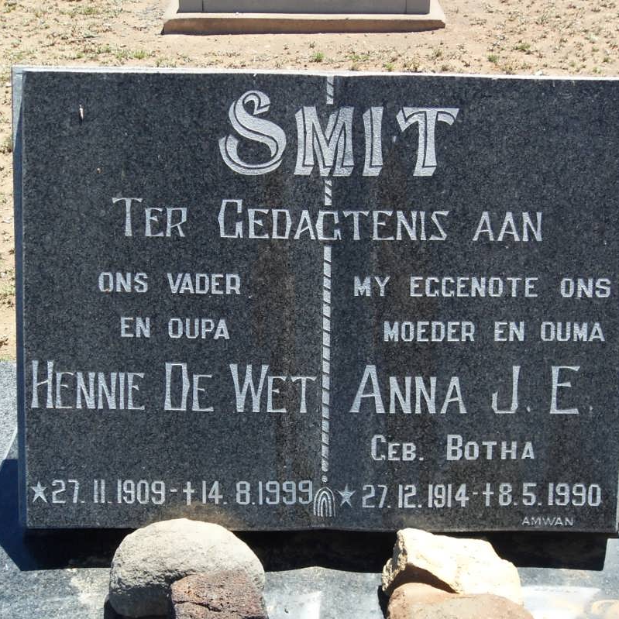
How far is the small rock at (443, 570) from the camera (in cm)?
123.8
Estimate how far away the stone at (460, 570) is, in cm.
123.8
